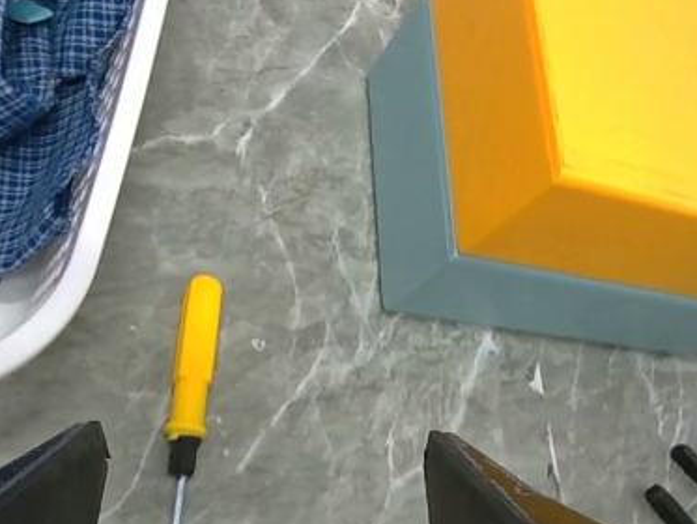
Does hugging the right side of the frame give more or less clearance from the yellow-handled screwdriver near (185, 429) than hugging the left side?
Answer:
more
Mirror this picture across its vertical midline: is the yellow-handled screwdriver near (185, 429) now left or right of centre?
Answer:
right
